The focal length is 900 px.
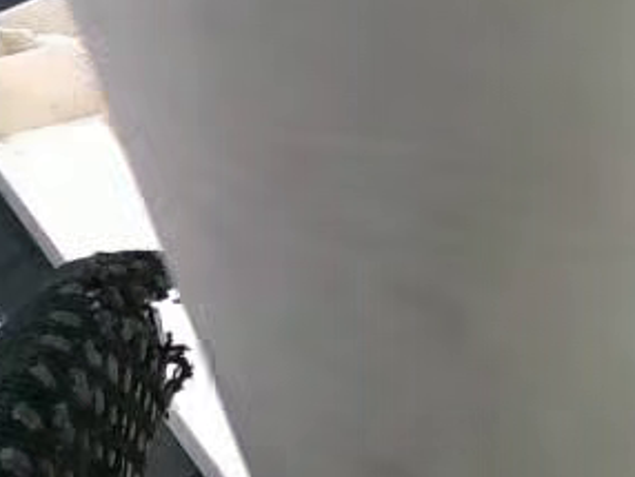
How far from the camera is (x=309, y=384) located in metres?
0.066

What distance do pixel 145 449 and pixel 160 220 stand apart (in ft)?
0.101

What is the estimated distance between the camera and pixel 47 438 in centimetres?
7.0

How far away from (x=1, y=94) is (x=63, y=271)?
26.4 cm

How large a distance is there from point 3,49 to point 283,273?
31.7 centimetres

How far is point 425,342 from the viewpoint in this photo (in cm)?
6.0

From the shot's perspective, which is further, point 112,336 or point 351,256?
point 112,336

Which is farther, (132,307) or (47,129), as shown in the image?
(47,129)

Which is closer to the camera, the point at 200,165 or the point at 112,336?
the point at 200,165

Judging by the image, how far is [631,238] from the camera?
0.199 feet

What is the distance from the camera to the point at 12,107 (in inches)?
13.24

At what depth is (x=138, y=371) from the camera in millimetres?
87

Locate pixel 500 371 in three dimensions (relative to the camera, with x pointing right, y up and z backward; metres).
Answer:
(0.013, -0.009, -0.062)

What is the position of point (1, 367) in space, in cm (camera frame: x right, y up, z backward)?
(-2.6, -1.1, -7.4)

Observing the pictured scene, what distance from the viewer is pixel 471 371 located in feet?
0.203

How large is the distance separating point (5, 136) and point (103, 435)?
28.4 cm

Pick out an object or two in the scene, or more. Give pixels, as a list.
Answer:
- near-corner leg [380, 143]

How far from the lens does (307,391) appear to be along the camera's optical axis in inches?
2.63
